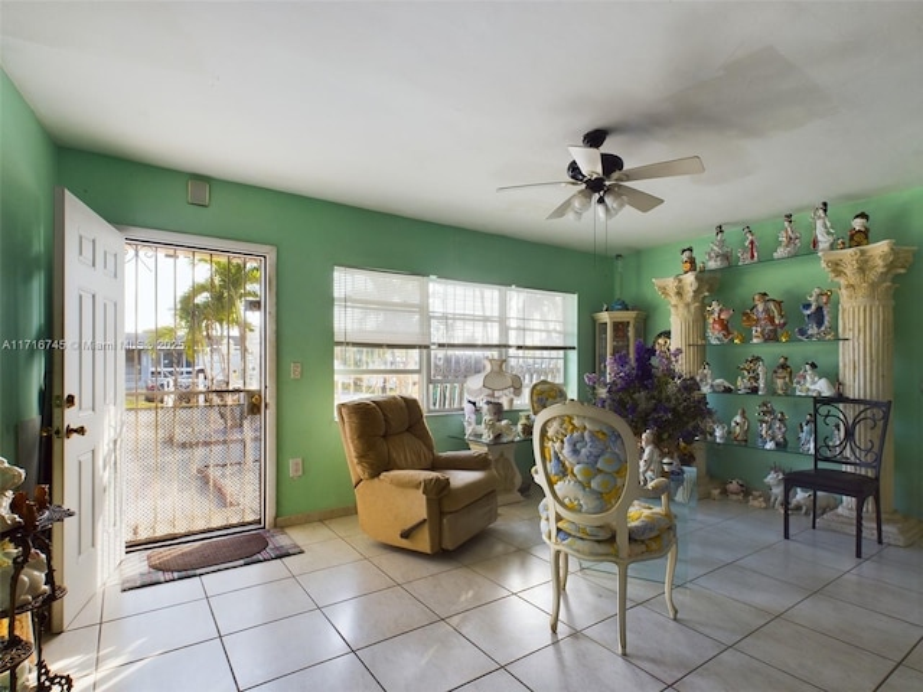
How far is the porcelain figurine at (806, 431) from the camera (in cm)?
405.1
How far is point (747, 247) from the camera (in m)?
4.363
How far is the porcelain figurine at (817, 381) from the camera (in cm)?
406.2
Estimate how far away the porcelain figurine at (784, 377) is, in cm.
424.2
